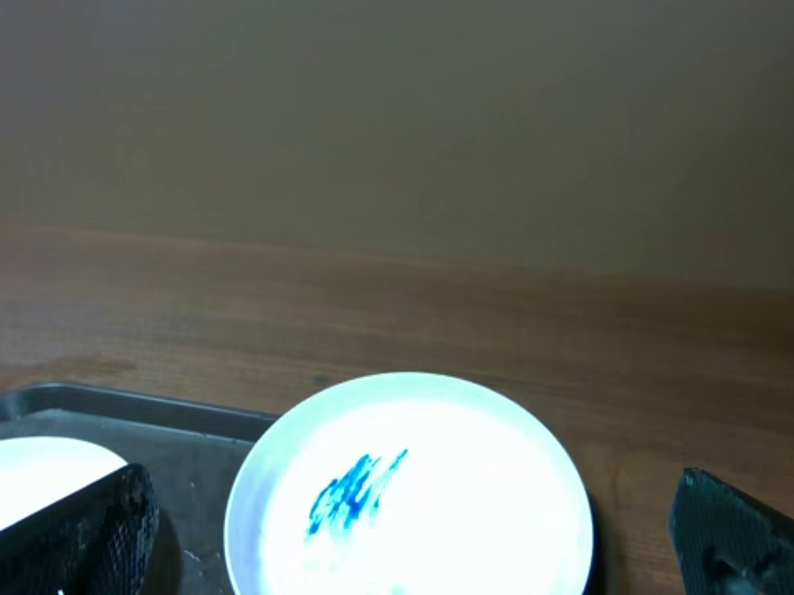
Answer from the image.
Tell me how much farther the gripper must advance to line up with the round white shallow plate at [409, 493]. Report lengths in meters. Roughly 0.157 m.
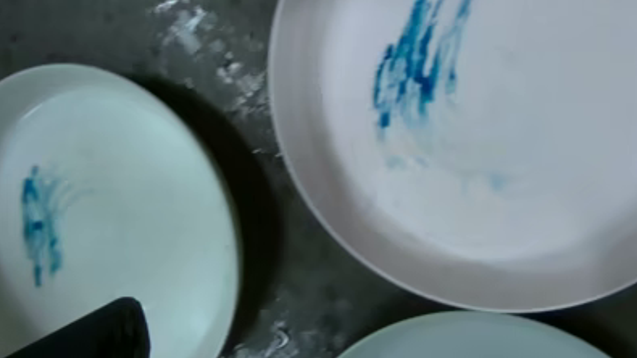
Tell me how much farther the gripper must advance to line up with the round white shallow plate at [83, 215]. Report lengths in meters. Roughly 0.163 m.
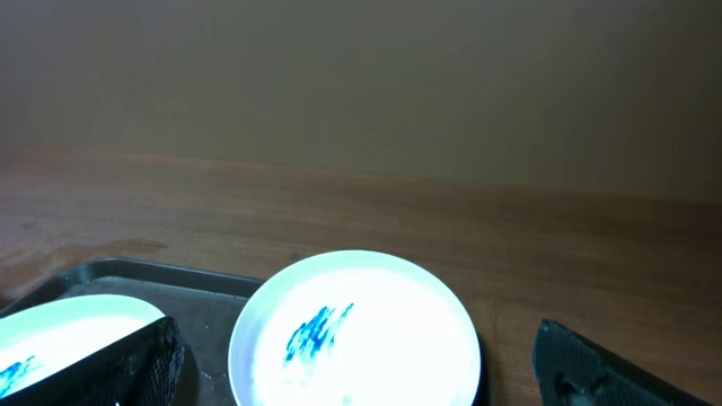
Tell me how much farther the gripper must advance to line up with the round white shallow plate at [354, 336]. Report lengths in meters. Roughly 0.155 m.
